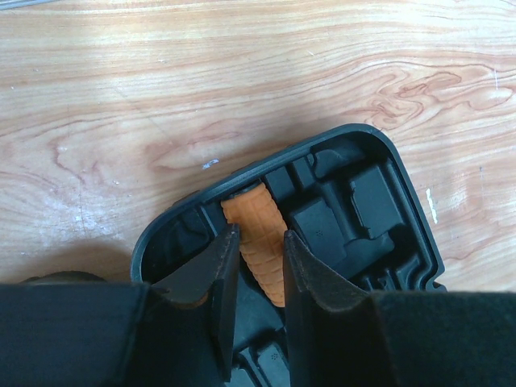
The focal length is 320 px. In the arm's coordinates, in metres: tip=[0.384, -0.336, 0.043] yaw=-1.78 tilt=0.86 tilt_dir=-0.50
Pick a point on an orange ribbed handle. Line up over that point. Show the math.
Orange ribbed handle: at (251, 216)
Where the gripper would land: (261, 235)
Error right in the picture ≈ -0.005 m
Error up in the picture ≈ 0.009 m
Picture right, in the arm's axes = (cos(yaw), sin(yaw)) = (cos(-1.78), sin(-1.78)) = (-0.208, -0.978)
Picture up, in the arm's axes = (-sin(yaw), cos(yaw)) = (0.978, -0.208)
Move = error right × picture right + error up × picture up = -0.005 × (-0.208, -0.978) + 0.009 × (0.978, -0.208) = (0.010, 0.003) m
Target = tip + move = (0.384, -0.336) + (0.010, 0.003) = (0.394, -0.333) m
Distance to move = √(0.010² + 0.003²) = 0.010 m
Lined up before the move (within 0.02 m)? 0.010 < 0.02, so yes
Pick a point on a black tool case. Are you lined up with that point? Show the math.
Black tool case: at (414, 211)
Where the gripper would land: (261, 235)
Error right in the picture ≈ 0.092 m
Error up in the picture ≈ 0.010 m
Picture right, in the arm's axes = (cos(yaw), sin(yaw)) = (cos(-1.78), sin(-1.78)) = (-0.208, -0.978)
Picture up, in the arm's axes = (-sin(yaw), cos(yaw)) = (0.978, -0.208)
Move = error right × picture right + error up × picture up = 0.092 × (-0.208, -0.978) + 0.010 × (0.978, -0.208) = (-0.009, -0.092) m
Target = tip + move = (0.384, -0.336) + (-0.009, -0.092) = (0.375, -0.428) m
Distance to move = √((-0.009)² + (-0.092)²) = 0.092 m
Lined up (within 0.02 m)? 0.092 ≥ 0.02, so no
